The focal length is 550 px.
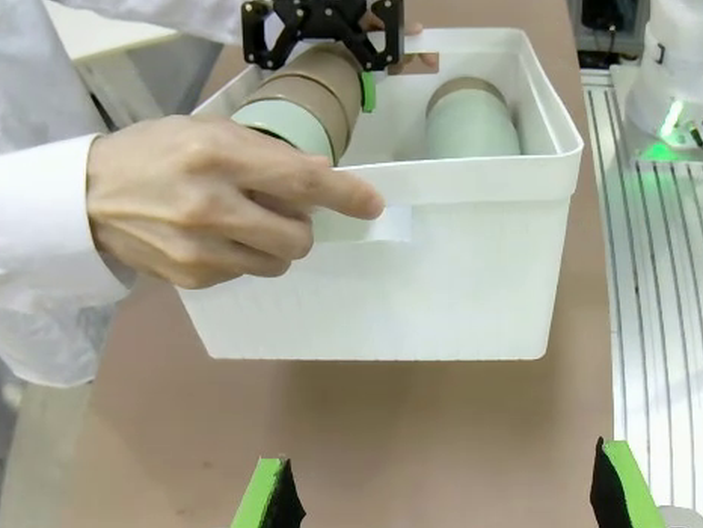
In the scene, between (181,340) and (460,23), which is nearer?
(181,340)

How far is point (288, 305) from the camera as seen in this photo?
14.18 inches

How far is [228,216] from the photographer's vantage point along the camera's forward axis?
0.807 feet

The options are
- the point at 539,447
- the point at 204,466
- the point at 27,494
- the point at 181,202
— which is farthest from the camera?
the point at 27,494

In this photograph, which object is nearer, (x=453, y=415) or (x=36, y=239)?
(x=36, y=239)

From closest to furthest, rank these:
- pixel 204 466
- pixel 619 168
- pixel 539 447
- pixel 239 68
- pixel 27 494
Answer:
pixel 539 447
pixel 204 466
pixel 619 168
pixel 239 68
pixel 27 494

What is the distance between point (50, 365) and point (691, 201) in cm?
97.8

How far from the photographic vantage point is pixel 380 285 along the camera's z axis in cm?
33.4

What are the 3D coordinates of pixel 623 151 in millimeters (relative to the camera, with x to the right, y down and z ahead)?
(441, -190, 808)

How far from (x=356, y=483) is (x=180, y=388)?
9.15 inches

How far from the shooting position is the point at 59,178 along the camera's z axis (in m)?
0.25

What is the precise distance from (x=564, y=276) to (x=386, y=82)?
27.8 cm

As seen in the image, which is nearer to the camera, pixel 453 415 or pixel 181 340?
pixel 453 415

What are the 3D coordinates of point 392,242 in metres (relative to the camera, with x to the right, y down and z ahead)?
(0.023, -0.012, 0.308)

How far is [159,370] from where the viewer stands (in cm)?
61.1

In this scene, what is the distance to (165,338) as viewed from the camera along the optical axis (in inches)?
24.91

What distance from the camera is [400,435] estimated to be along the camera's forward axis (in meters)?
0.51

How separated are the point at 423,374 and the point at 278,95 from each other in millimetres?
317

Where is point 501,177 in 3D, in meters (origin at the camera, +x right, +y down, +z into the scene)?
(0.076, -0.045, 0.269)

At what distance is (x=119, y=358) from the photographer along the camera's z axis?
63.3 centimetres

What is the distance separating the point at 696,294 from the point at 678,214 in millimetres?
139

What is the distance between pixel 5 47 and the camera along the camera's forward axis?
0.46 m

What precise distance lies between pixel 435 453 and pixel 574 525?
0.492 feet
